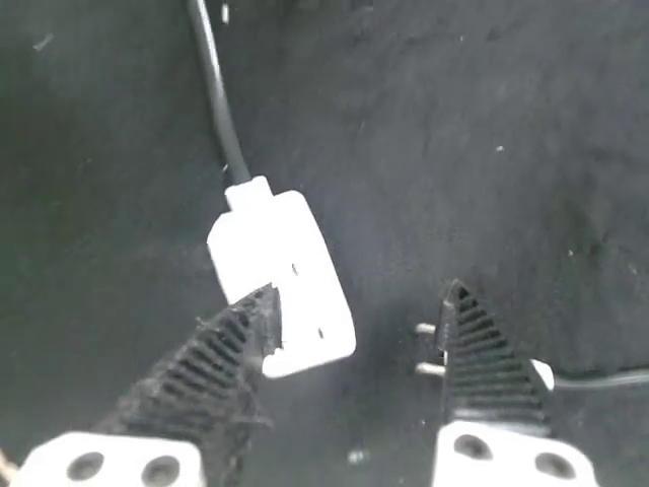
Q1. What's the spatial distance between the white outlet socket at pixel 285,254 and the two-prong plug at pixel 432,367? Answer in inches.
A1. Close to 2.6 inches.

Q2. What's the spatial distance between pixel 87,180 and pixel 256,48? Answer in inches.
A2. Close to 2.4 inches.

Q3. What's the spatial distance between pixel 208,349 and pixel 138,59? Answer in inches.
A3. Close to 3.1 inches.

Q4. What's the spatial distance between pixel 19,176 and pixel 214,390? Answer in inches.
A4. Close to 3.6 inches.

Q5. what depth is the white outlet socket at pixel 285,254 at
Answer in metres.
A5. 0.140 metres.

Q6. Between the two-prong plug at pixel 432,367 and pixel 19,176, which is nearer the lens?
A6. The nearer one is pixel 19,176.

